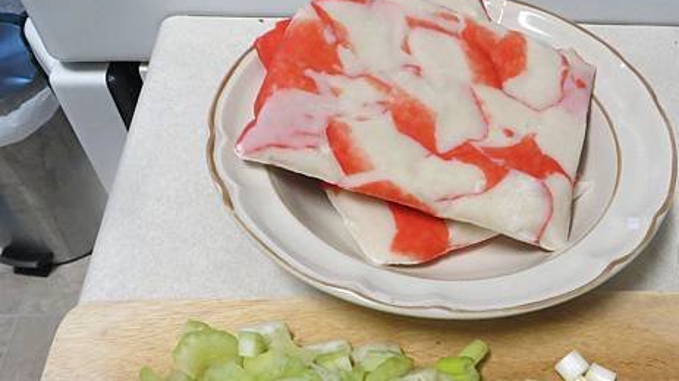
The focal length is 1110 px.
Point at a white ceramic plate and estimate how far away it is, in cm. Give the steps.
Location: (493, 264)
Opposite edges: (238, 220), (673, 176)
Apparent size = sqrt((673 - 238)^2 + (220 - 176)^2) = 437 px
True size ≈ 22.7 cm
Depth = focal length * true size / apparent size = 1110 * 22.7 / 437 = 57.7 cm
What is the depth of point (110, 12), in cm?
75.1
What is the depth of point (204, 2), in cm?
76.2
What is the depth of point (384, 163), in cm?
57.1
